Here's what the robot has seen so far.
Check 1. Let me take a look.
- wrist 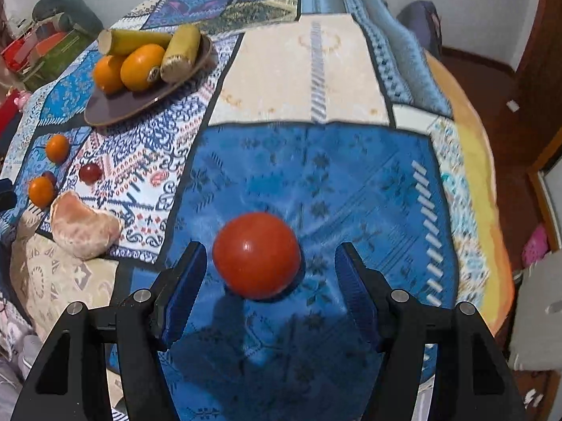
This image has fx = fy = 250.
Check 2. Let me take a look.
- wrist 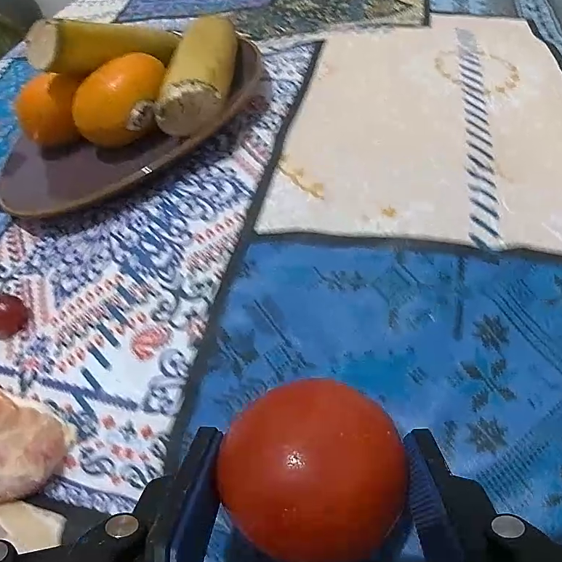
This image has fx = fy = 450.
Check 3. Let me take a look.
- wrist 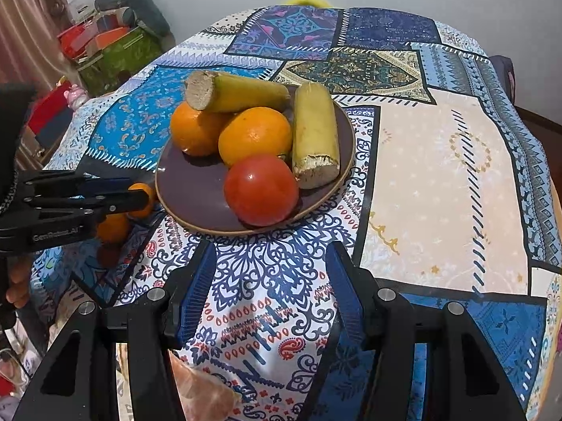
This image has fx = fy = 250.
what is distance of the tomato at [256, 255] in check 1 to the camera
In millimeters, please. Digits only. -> 117
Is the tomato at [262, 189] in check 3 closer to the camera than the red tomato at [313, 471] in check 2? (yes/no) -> no
